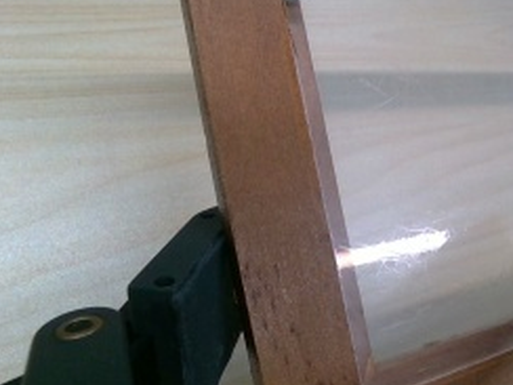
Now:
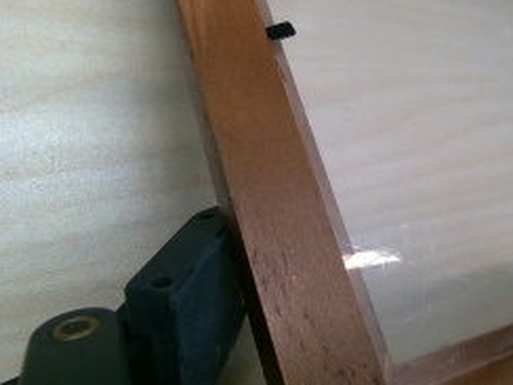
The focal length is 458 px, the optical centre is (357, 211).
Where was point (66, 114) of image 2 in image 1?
[84, 215]
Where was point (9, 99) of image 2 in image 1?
[40, 210]
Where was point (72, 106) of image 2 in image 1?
[89, 207]
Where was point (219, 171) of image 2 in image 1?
on the gripper
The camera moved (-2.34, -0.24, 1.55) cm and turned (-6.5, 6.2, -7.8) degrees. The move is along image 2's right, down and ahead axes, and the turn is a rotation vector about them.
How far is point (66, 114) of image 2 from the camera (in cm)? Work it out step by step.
In image 1: (84, 215)
Lens distortion: small
Without the rotation = (84, 215) rotated by (6.5, -6.2, 7.8) degrees = (14, 117)
Shift in x = 14 - 66 = -52 px
Pixels from centre = 14 - 357 = -343 px
Depth = (focal length * move right - pixels from centre * move ahead) / shift = (458 * (-2.34) - (-343) * 1.55) / (-52) = (-1071.72 - (-531.65)) / (-52) = -540.07 / (-52) = 10.4 cm
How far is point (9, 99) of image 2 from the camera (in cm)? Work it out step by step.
In image 1: (40, 210)
Lens distortion: small
Without the rotation = (40, 210) rotated by (6.5, -6.2, 7.8) degrees = (-37, 104)
Shift in x = -37 - 9 = -46 px
Pixels from centre = -37 - 357 = -394 px
Depth = (focal length * move right - pixels from centre * move ahead) / shift = (458 * (-2.34) - (-394) * 1.55) / (-46) = (-1071.72 - (-610.7)) / (-46) = -461.02 / (-46) = 10.0 cm
